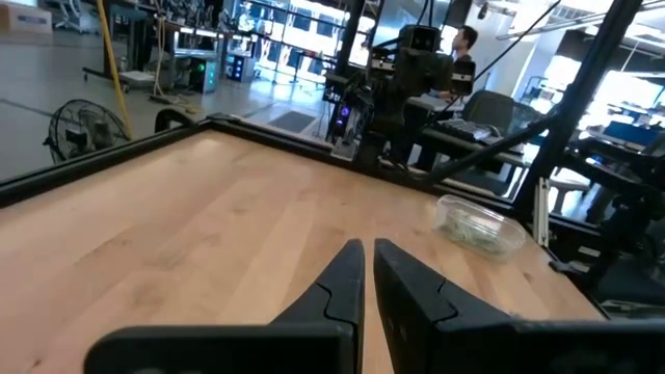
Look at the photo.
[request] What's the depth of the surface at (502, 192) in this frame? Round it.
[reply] 36 in
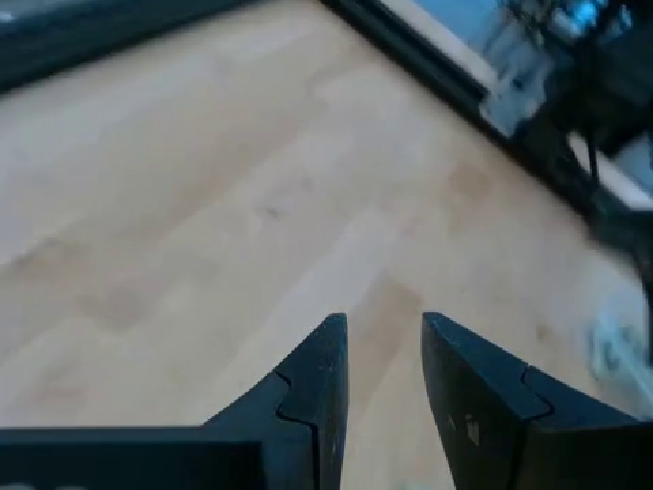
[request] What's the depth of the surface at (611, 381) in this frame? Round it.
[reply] 17 in
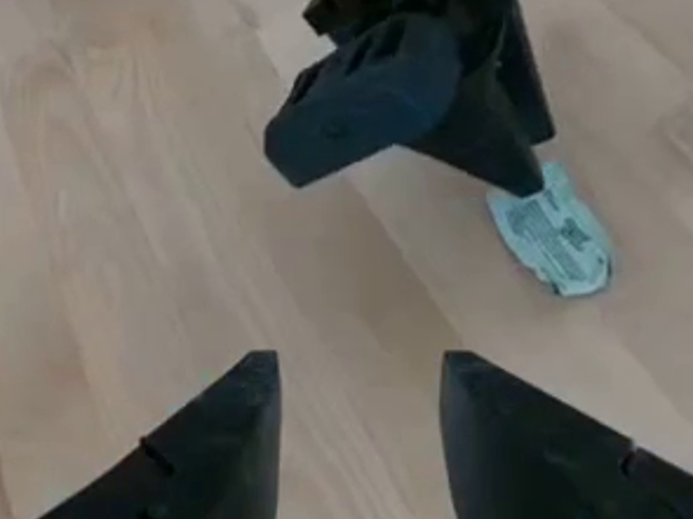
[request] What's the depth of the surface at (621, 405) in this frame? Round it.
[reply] 11 in
